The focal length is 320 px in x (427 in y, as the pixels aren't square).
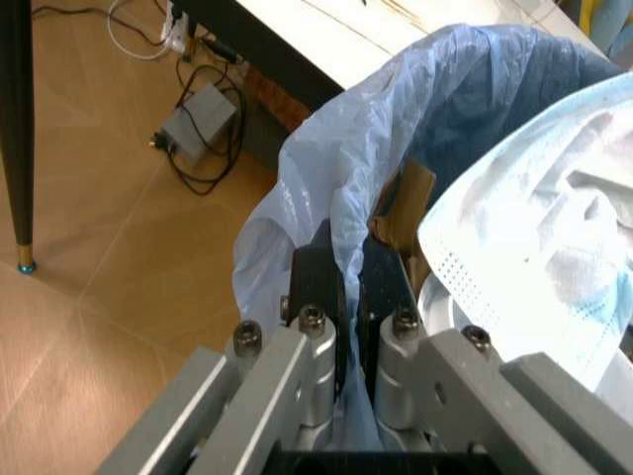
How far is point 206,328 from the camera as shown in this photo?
2.888 feet

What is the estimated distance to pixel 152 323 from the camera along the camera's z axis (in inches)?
32.45

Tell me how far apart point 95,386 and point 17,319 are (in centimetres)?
19.8

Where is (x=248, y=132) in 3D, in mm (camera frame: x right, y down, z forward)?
(-230, -282, 1123)

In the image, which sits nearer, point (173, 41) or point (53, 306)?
point (53, 306)

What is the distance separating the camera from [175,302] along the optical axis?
2.846 feet

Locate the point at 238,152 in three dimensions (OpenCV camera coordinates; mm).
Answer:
(-269, -231, 1141)

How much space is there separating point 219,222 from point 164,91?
408 mm

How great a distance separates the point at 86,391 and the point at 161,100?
70.5 cm

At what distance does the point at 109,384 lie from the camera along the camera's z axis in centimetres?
73.9

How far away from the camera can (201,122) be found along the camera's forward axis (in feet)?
3.48

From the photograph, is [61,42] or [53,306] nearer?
[53,306]

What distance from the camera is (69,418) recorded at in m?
0.69

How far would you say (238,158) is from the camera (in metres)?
1.13

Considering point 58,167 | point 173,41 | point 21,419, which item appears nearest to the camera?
point 21,419

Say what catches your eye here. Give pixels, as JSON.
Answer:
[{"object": "crinkled light-blue bag", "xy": [326, 168]}]

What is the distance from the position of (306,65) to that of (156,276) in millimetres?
754

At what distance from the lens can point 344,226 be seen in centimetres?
10.8
